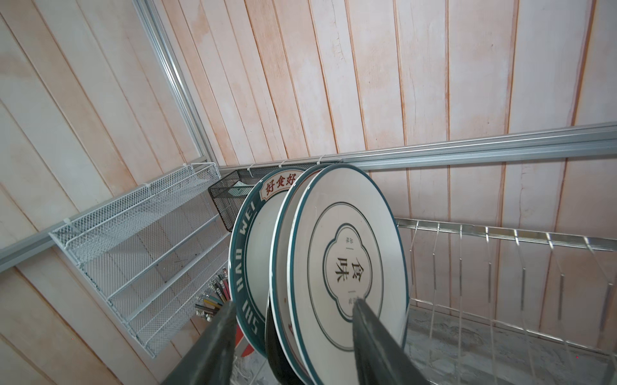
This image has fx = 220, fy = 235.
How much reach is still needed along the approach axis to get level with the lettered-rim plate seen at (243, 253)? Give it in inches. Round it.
About 4 in.
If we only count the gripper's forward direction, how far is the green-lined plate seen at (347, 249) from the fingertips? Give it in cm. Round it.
Something like 11 cm.
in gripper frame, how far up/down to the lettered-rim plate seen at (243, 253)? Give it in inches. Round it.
The gripper should go 2 in down.
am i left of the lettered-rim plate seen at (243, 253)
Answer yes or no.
no
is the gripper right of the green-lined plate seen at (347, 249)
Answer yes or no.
no
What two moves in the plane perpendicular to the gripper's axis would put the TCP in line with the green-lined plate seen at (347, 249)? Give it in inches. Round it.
Shift 2 in right and 3 in down.
